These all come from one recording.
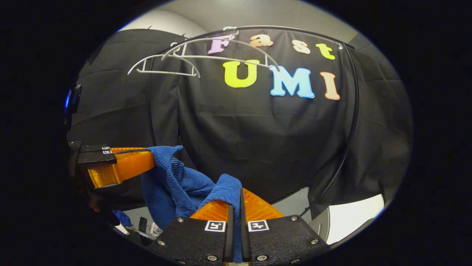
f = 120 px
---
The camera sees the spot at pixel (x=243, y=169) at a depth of 1.011 m.
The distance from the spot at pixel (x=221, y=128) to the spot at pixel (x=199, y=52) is 0.955 m.
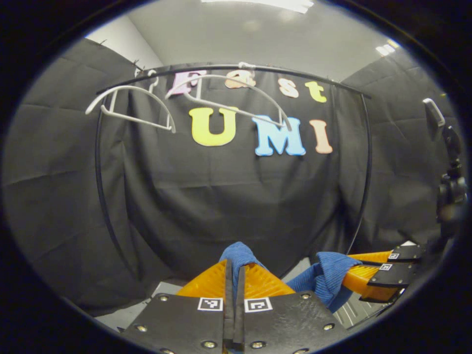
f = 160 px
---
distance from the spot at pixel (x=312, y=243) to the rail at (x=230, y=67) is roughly 1.521 m
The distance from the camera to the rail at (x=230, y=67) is 0.325 m.
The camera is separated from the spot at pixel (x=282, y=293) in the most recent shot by 0.070 m.
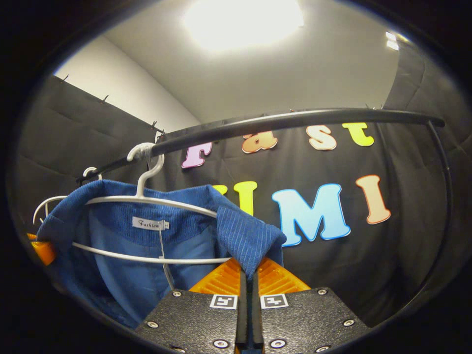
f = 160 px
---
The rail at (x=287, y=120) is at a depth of 0.147 m.
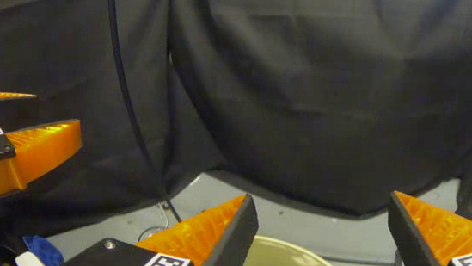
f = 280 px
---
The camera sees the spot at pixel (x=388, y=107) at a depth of 0.911 m.
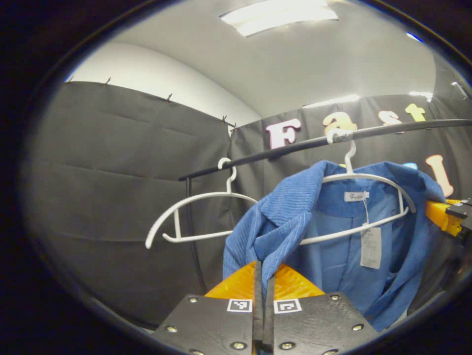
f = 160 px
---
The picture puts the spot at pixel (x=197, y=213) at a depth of 0.942 m.
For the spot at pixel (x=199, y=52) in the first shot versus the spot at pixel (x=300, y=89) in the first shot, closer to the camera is the spot at pixel (x=300, y=89) in the first shot.
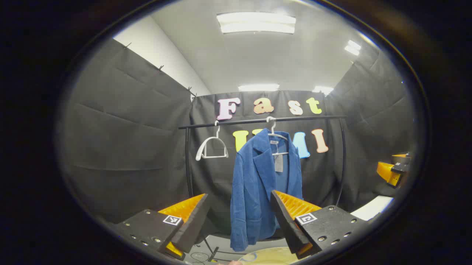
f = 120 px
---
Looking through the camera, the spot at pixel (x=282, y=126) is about 1.209 m away.
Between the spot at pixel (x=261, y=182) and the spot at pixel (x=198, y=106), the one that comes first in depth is the spot at pixel (x=261, y=182).
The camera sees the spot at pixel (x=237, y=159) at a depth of 0.406 m.
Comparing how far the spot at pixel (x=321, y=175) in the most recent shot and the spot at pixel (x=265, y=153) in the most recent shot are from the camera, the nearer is the spot at pixel (x=265, y=153) in the most recent shot.
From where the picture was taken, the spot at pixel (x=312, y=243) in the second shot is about 1.197 m away.
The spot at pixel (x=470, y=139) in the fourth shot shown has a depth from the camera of 0.942 m.
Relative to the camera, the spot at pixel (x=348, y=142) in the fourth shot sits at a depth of 1.052 m.
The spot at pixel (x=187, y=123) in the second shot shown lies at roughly 0.938 m from the camera.
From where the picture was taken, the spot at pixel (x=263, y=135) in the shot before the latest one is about 1.179 m away.
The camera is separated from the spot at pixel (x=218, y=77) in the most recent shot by 2.466 m.
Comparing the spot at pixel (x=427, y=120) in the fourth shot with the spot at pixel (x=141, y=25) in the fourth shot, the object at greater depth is the spot at pixel (x=141, y=25) in the fourth shot.
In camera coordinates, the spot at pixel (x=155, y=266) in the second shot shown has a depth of 0.853 m.
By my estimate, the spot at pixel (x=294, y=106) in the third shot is 2.237 m from the camera.
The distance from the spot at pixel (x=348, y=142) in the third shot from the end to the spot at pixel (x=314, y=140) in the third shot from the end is 0.139 m.
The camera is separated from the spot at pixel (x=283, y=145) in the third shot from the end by 1.187 m.
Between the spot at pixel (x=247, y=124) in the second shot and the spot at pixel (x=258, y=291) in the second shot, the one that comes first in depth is the spot at pixel (x=258, y=291) in the second shot.
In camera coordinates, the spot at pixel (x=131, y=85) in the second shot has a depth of 0.814 m.
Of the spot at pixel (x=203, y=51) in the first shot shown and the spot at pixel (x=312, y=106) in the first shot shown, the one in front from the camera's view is the spot at pixel (x=312, y=106) in the first shot shown.
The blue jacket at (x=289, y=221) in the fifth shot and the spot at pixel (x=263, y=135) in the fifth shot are 1.137 m apart.
